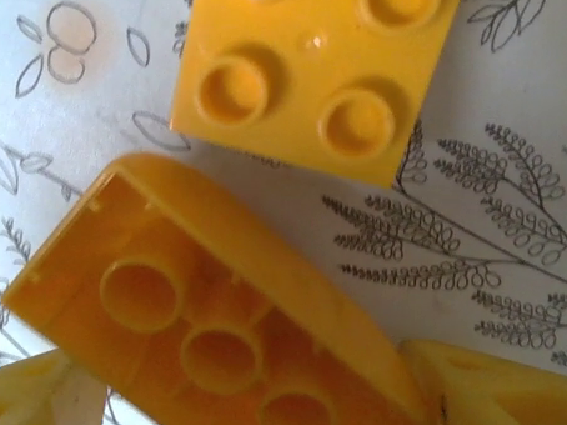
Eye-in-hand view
Q1. If the items were numbered upward starting from the bottom of the picture, which of the studded orange brick at (335, 18) or the upturned orange brick at (217, 343) gets the smaller number?
A1. the upturned orange brick

Q2. Trimming the image from the bottom edge upward, which of the upturned orange brick at (217, 343) or the studded orange brick at (335, 18) stays visible longer?
A2. the studded orange brick

Q3. Which edge should a side-to-side scan start from, right or left, if the studded orange brick at (335, 18) is meant to come ahead of the upturned orange brick at (217, 343)?
A3. right

Q4. Suppose the robot spins its wrist half a turn around the camera's viewing axis. Would the studded orange brick at (335, 18) then appear left or right of the upturned orange brick at (217, 343)?
A4. left

